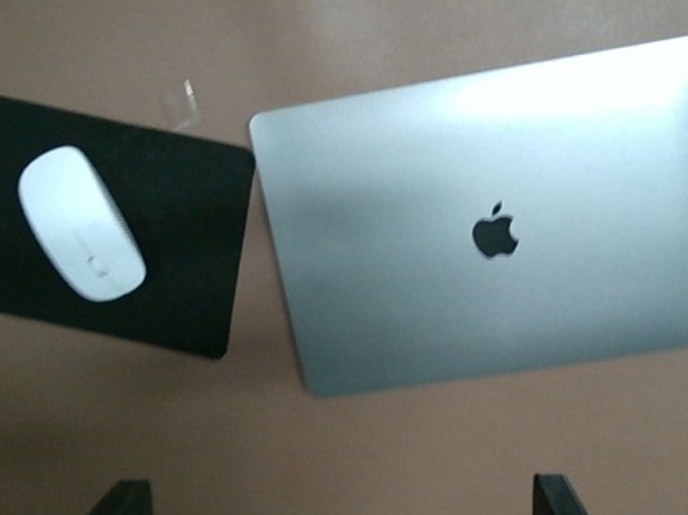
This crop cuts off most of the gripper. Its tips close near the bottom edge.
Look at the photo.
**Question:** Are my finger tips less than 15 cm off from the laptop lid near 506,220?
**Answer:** no

